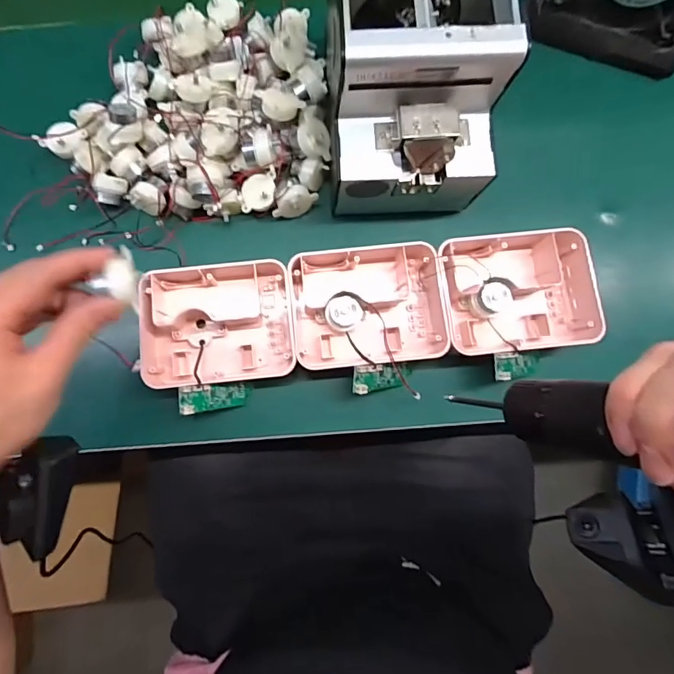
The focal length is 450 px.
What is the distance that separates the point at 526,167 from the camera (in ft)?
1.477

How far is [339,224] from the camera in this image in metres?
0.424

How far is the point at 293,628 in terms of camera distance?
1.408 feet

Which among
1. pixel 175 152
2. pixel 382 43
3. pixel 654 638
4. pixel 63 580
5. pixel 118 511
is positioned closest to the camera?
pixel 382 43

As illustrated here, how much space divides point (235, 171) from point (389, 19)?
0.596ft

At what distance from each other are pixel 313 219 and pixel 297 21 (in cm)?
19.5

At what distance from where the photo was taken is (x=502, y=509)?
1.551ft

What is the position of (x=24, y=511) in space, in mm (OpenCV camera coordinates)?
(-188, 103, 261)

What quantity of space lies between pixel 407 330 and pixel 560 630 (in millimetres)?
405

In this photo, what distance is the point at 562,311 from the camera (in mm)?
424

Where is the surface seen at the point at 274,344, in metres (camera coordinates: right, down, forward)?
(-0.059, 0.005, 0.402)

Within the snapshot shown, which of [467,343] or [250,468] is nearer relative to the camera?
[467,343]

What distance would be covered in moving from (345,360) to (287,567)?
207 mm

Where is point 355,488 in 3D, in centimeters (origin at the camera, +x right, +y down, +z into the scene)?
(1.6, 14.8, 46.8)

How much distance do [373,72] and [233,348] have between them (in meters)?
0.248

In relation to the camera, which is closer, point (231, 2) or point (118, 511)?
point (231, 2)

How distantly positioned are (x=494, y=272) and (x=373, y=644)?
1.179 feet

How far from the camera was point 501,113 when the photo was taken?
0.450 meters

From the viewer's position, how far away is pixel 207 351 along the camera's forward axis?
0.394 m

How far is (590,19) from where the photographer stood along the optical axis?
444 mm

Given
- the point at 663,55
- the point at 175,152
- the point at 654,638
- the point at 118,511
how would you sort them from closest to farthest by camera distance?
the point at 175,152 → the point at 663,55 → the point at 654,638 → the point at 118,511

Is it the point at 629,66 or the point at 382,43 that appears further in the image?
the point at 629,66

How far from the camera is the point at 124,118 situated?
36.3 cm
